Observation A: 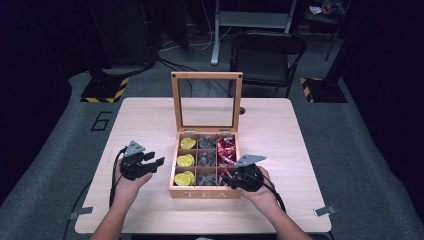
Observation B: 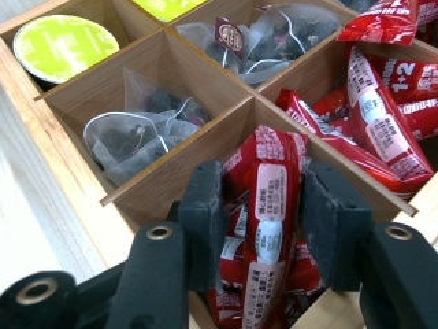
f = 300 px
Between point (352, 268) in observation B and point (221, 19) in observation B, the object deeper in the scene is point (221, 19) in observation B.
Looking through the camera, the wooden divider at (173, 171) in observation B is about twelve centimetres away.
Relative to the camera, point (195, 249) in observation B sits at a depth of seven centimetres.
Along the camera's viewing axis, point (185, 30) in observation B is fourteen centimetres out.
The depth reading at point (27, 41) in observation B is seventeen centimetres.
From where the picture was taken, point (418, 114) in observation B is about eleven centimetres away.
